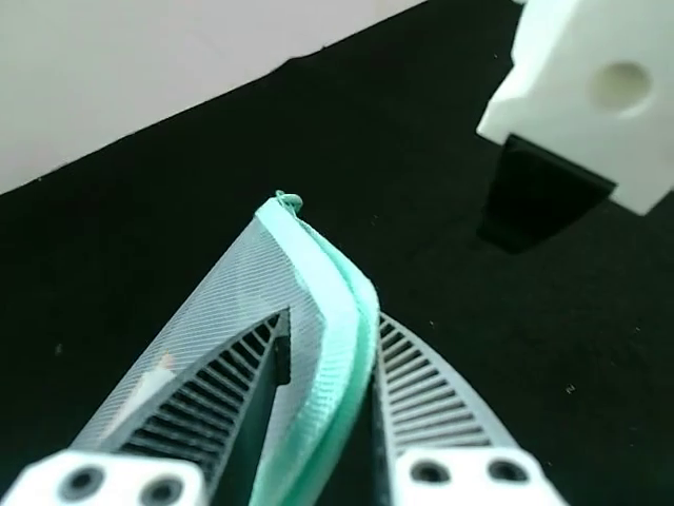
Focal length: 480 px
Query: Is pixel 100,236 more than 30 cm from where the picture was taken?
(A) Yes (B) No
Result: (A)
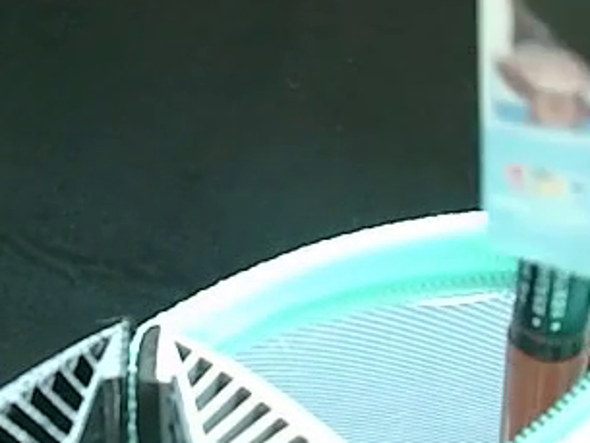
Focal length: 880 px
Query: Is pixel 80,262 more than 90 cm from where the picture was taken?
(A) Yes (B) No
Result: (B)
